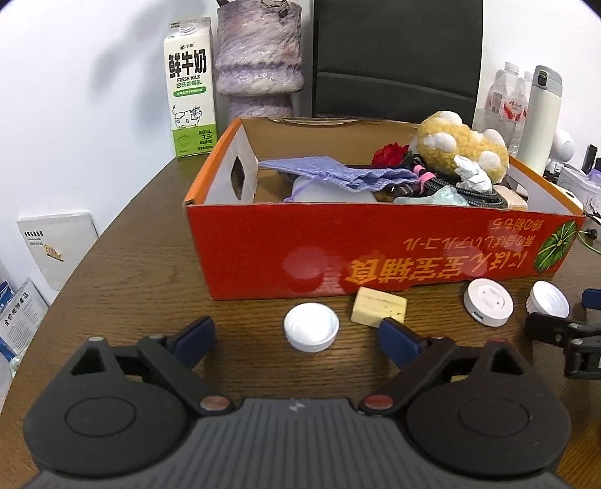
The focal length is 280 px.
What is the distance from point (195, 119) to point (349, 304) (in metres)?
0.376

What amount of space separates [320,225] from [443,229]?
2.96 inches

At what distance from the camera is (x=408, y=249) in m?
0.159

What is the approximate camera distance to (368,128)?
0.329 m

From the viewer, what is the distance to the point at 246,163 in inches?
11.30

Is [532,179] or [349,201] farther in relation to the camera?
[532,179]

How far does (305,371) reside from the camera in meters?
0.142

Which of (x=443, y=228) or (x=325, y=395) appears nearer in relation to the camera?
(x=325, y=395)

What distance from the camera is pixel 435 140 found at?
231 mm

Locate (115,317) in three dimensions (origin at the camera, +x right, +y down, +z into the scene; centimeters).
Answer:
(-13.0, 4.6, 16.4)

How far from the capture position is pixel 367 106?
1.208 feet

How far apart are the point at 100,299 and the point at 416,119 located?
457mm

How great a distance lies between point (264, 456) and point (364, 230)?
12.4 cm

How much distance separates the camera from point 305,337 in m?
0.148

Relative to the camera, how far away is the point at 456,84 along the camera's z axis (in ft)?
1.064

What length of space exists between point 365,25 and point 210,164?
32.7cm

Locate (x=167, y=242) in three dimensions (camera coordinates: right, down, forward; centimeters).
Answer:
(-11.8, -0.8, 23.4)

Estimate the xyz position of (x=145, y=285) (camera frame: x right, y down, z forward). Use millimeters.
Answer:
(-117, 25, 191)

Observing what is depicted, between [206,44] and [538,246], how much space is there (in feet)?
1.566

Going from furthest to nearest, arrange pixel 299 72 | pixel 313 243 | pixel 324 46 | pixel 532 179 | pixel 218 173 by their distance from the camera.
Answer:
pixel 299 72 → pixel 324 46 → pixel 532 179 → pixel 218 173 → pixel 313 243

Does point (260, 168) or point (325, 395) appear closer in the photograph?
point (325, 395)

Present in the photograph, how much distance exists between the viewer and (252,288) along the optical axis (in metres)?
0.172

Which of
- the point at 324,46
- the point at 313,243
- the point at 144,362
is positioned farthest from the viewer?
the point at 324,46
